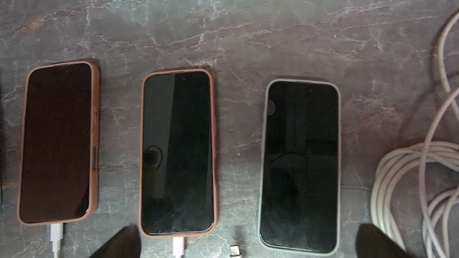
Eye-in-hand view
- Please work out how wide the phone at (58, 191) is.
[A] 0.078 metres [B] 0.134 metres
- [A] 0.078 metres
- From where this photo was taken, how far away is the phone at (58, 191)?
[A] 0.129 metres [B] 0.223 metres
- [B] 0.223 metres
